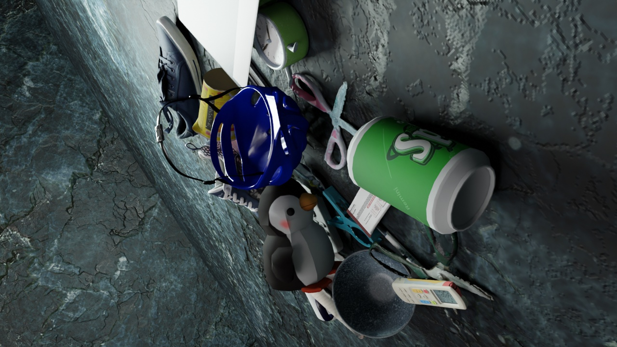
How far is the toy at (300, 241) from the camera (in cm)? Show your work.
Edge pixels: (276, 185), (299, 289)
Real size ≈ 18.4 cm
Apparent size = √((299 − 276)² + (289 − 185)²) = 107 px
Focal length ≈ 440 px
Depth = focal length × real size ÷ apparent size = 440 × 18.4 ÷ 107 = 75.7 cm
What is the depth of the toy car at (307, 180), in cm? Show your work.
Edge pixels: (295, 168), (323, 191)
Real size ≈ 6.2 cm
Apparent size = √((323 − 295)² + (191 − 168)²) = 36 px
Depth = focal length × real size ÷ apparent size = 440 × 6.2 ÷ 36 = 75.8 cm
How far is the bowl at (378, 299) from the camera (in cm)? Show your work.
Edge pixels: (373, 250), (373, 338)
Real size ≈ 14.1 cm
Apparent size = 338 − 250 = 88 px
Depth = focal length × real size ÷ apparent size = 440 × 14.1 ÷ 88 = 70.5 cm
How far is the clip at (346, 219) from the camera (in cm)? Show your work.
Edge pixels: (325, 189), (379, 242)
Real size ≈ 12.3 cm
Apparent size = √((379 − 325)² + (242 − 189)²) = 76 px
Depth = focal length × real size ÷ apparent size = 440 × 12.3 ÷ 76 = 71.2 cm
